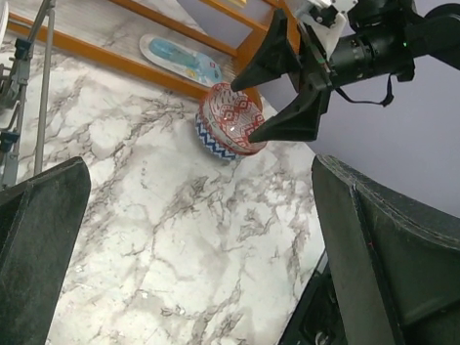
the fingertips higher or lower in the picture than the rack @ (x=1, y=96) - lower
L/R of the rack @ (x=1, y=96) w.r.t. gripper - left
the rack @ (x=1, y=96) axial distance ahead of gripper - 187 millimeters
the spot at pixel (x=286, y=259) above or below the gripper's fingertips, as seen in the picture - below
